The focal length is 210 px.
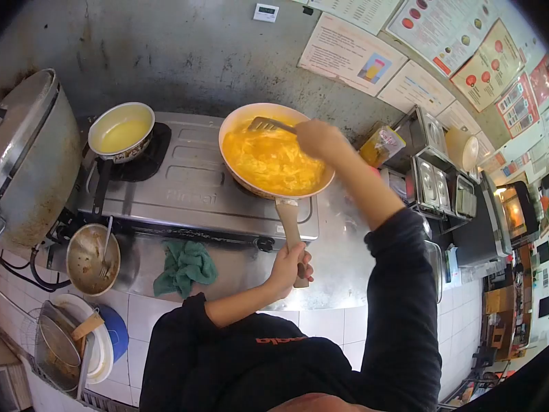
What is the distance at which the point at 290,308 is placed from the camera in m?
0.559

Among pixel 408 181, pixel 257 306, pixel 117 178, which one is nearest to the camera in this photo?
pixel 257 306

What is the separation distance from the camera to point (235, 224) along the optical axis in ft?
1.703

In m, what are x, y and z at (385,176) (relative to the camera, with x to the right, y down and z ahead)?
(0.471, -0.131, 0.803)

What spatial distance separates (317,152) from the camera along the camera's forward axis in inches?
11.59

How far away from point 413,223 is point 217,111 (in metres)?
0.720

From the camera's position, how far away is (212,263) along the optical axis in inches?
20.30

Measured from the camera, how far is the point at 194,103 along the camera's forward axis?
2.178 feet

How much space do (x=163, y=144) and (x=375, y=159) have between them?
77.9cm

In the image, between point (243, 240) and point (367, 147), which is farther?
point (367, 147)

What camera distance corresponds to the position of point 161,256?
495mm

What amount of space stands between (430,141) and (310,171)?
0.499 metres

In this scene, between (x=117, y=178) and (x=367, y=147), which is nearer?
(x=117, y=178)

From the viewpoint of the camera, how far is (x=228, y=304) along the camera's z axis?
1.048 ft

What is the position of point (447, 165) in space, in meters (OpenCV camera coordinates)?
(0.916, -0.228, 0.823)

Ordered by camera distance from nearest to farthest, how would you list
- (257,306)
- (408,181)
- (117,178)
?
(257,306) < (117,178) < (408,181)

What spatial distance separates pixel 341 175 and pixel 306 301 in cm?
44.3

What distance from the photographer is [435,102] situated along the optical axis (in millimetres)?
563

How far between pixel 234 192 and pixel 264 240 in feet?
0.483

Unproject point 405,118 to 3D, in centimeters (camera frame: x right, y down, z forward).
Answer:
(52.4, -35.6, 67.5)

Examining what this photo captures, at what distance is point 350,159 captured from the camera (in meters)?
0.276

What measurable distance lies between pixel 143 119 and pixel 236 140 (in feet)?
0.860

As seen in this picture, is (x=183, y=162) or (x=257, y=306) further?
(x=183, y=162)
